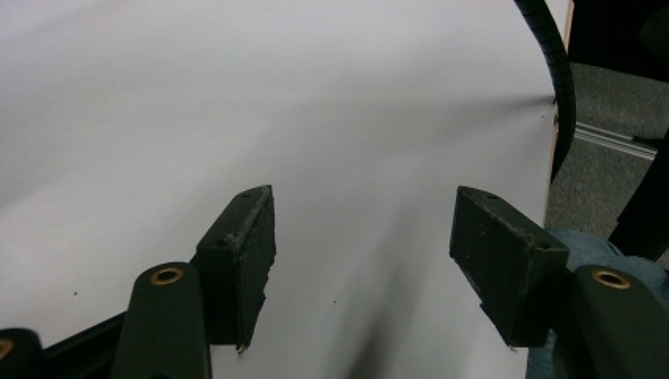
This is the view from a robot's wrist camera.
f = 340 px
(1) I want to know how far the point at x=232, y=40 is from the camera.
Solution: Looks like 0.281 meters.
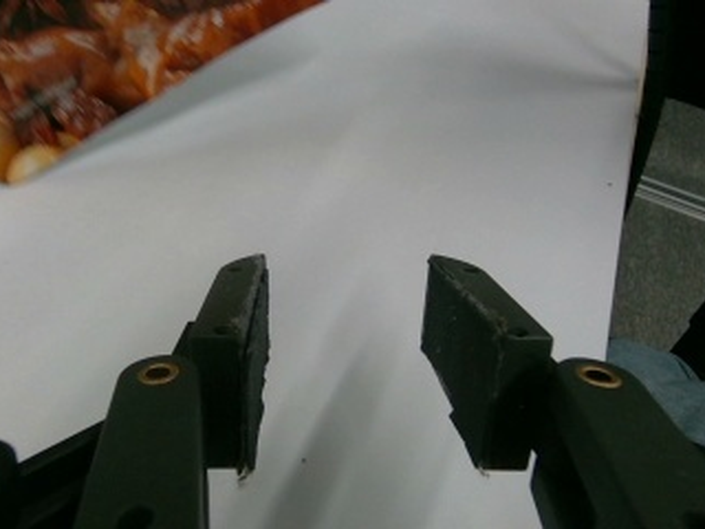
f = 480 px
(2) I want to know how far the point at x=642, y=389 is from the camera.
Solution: Looks like 0.070 meters.
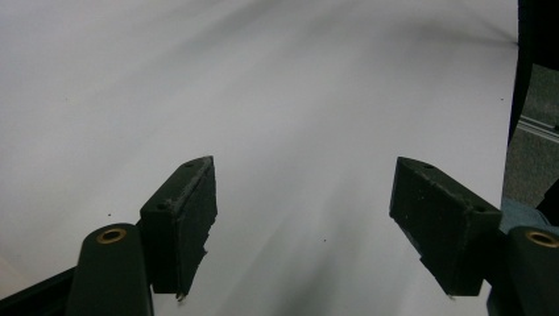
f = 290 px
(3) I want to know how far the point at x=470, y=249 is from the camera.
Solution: Looks like 0.070 meters.
